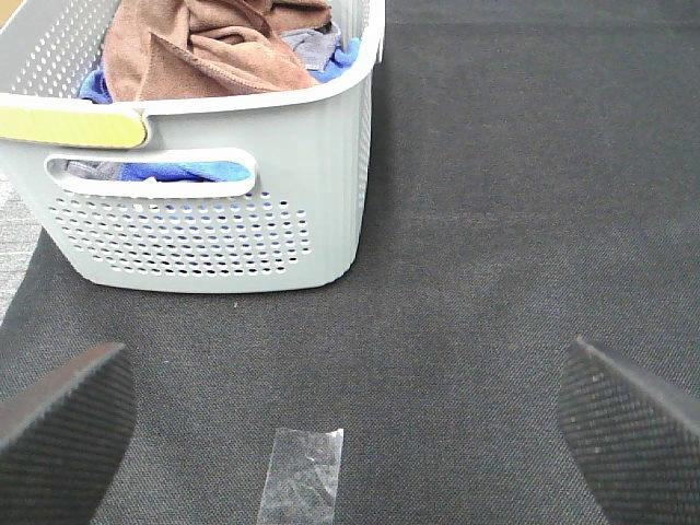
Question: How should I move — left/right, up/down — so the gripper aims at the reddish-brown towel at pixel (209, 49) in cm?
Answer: Left 11.7 centimeters and up 5.8 centimeters

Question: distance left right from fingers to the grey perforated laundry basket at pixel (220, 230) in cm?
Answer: Left 8.0 centimeters

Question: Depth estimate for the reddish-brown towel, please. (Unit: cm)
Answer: 48.2 centimeters

